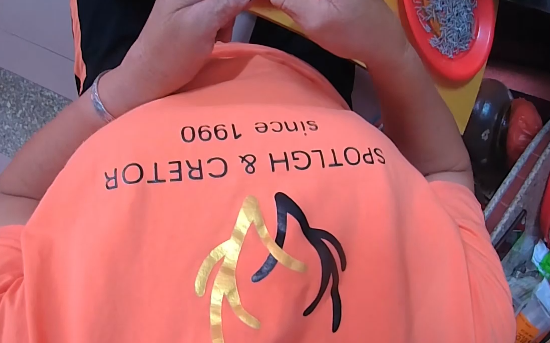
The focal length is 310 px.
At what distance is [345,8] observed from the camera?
0.18 metres

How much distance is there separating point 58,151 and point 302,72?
0.782ft

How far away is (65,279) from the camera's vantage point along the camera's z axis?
11.6 centimetres

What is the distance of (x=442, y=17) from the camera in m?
0.37

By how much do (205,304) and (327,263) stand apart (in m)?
0.06

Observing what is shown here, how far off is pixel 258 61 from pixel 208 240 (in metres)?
0.17

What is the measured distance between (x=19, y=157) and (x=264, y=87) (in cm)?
23.4

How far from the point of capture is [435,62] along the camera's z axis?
1.242 ft

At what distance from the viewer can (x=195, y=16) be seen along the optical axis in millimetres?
168

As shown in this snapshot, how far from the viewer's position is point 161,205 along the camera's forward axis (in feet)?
0.48

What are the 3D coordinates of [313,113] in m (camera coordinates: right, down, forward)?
(0.026, -0.038, 0.202)

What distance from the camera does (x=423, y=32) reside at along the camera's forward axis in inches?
14.36

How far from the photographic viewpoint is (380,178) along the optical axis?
0.612 feet

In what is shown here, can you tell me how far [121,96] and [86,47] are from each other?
0.21 m

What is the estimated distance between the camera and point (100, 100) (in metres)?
0.20

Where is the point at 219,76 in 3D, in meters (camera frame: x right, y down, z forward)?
(-0.041, -0.073, 0.226)

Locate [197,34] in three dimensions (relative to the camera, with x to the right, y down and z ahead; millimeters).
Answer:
(-46, -85, 172)
